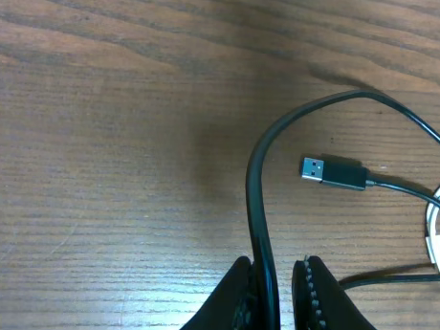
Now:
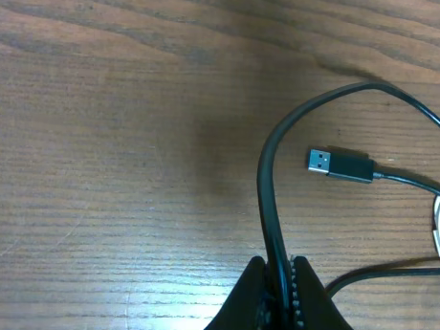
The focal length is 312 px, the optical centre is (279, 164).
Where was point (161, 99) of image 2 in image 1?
[156, 108]
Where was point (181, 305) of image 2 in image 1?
[175, 313]
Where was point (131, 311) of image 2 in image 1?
[125, 320]
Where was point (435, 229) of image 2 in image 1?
[428, 235]
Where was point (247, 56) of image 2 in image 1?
[241, 66]
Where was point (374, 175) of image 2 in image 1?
[367, 183]
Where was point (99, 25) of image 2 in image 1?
[94, 35]
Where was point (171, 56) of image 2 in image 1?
[166, 66]
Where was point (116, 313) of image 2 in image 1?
[110, 322]
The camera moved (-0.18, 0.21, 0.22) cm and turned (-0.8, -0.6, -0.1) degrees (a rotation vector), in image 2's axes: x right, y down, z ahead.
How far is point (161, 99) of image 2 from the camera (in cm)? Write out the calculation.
Match in image 1: (156, 108)
Lens distortion: small
Corrected for the turn = (156, 108) rotated by (0.8, 0.6, 0.1) degrees = (160, 104)
Parallax in y = 104 - 99 = 5 px, too small to triangulate
Estimated depth ≈ 17.3 cm
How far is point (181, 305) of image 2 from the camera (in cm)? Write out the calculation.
Match in image 1: (175, 313)
Lens distortion: small
Corrected for the turn = (175, 313) rotated by (0.8, 0.6, 0.1) degrees = (179, 307)
Parallax in x = 179 - 181 = -2 px, too small to triangulate
Estimated depth ≈ 16.8 cm
